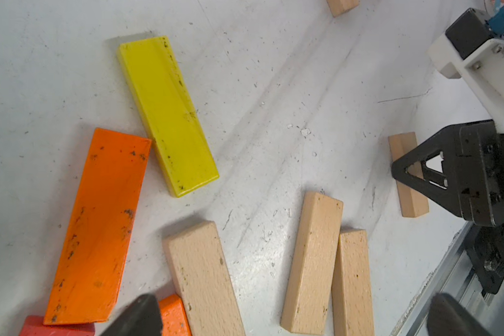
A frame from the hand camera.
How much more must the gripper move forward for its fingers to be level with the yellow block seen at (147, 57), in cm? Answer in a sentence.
Along the gripper's pointing direction, the yellow block seen at (147, 57) lies ahead of the fingertips by 12.5 centimeters.
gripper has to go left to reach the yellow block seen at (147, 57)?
yes
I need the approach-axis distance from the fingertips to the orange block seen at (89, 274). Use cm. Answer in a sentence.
Counting only the direction the gripper points, the orange block seen at (89, 274) is ahead of the jaw tips by 4.9 centimeters.
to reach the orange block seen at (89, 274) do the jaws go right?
no
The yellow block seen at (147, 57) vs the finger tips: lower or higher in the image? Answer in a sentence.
In the image, the yellow block seen at (147, 57) appears higher than the finger tips.
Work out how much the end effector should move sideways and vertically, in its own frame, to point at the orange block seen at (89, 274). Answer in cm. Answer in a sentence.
It's 9.7 centimeters to the left and 4.6 centimeters down in the gripper's frame.
